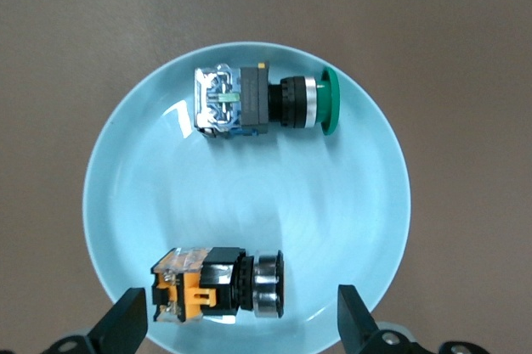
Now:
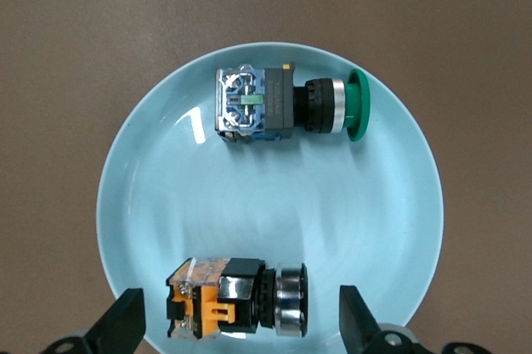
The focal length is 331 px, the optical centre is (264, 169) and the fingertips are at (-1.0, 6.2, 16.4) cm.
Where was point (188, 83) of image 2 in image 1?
[168, 82]
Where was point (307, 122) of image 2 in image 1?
[281, 118]
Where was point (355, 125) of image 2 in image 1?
[327, 120]
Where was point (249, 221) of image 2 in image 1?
[229, 212]
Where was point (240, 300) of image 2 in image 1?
[221, 285]
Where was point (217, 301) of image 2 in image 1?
[199, 287]
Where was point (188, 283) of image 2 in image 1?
[171, 270]
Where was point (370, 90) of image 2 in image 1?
[340, 87]
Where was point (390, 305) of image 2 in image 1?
[363, 286]
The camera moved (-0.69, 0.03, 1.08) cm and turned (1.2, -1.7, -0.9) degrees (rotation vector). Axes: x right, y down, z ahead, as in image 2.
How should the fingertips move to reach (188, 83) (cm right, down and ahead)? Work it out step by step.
Match in image 1: (168, 82)
Lens distortion: small
Corrected for the turn = (168, 82) rotated by (-1.2, 1.7, 0.9) degrees = (180, 89)
Parallax in x = 180 - 188 = -8 px, too small to triangulate
Estimated depth ≈ 18.1 cm
Right of the camera = (x - centre x) * depth / focal length = (188 - 264) * 18.1 / 331 = -4.2 cm
Down from the camera = (y - centre y) * depth / focal length = (83 - 169) * 18.1 / 331 = -4.7 cm
From the fingertips = (right, down, depth) - fingertips = (-4.2, -4.7, 18.1) - (-1.0, 6.2, 16.4) = (-3.2, -10.9, 1.7) cm
Between the fingers? no
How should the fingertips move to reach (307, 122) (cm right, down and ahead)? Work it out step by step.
Match in image 1: (281, 118)
Lens distortion: small
Corrected for the turn = (281, 118) rotated by (-1.2, 1.7, 0.9) degrees = (292, 125)
Parallax in x = 292 - 307 = -15 px
Pixels from centre = 292 - 264 = 28 px
Depth = (focal length * move right - pixels from centre * move ahead) / parallax = (331 * (-0.69) - 28 * 1.08) / (-15) = (-228.39 - 30.24) / (-15) = -258.63 / (-15) = 17.2 cm
Right of the camera = (x - centre x) * depth / focal length = (307 - 264) * 17.2 / 331 = 2.2 cm
Down from the camera = (y - centre y) * depth / focal length = (122 - 169) * 17.2 / 331 = -2.4 cm
From the fingertips = (right, down, depth) - fingertips = (2.2, -2.4, 17.2) - (-1.0, 6.2, 16.4) = (3.2, -8.6, 0.8) cm
Between the fingers? no
